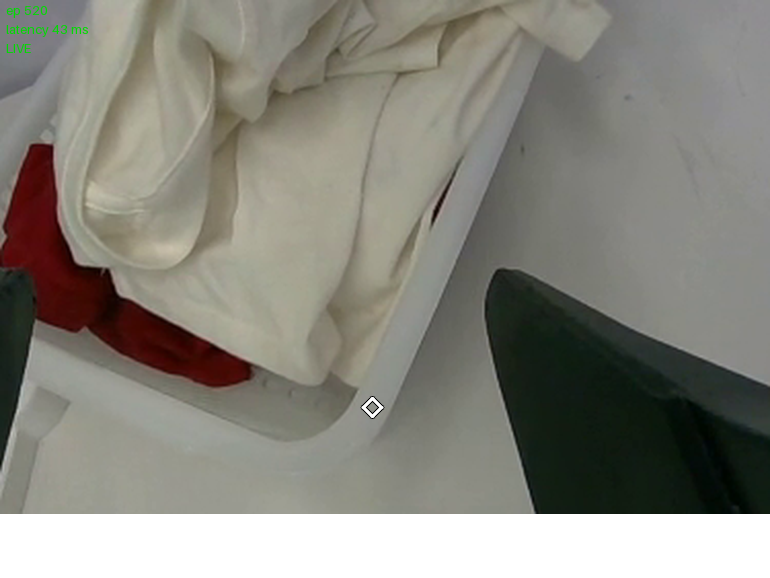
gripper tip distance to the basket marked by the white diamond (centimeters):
14
